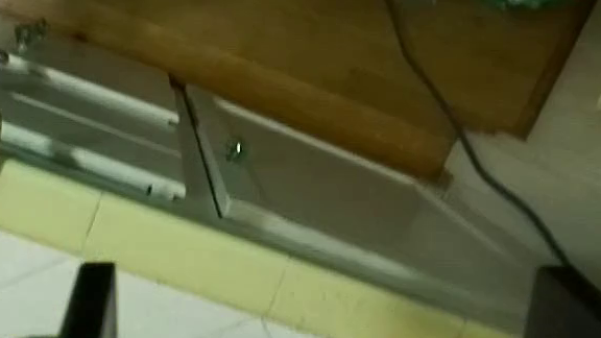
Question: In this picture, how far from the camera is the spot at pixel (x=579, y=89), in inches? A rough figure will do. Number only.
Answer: 60

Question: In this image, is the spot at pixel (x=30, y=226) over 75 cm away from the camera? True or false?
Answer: false

